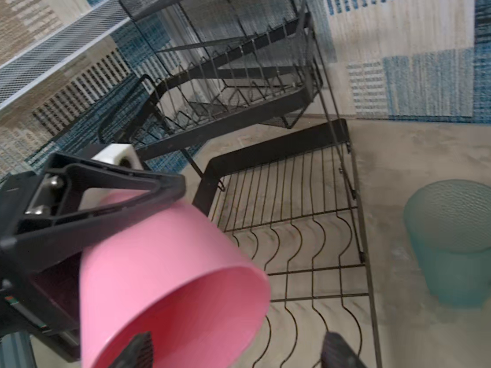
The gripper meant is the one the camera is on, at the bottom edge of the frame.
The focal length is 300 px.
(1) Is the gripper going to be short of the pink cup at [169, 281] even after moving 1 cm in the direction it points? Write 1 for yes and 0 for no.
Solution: 1
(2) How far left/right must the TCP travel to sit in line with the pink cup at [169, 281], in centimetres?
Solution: 3 cm to the left or so.
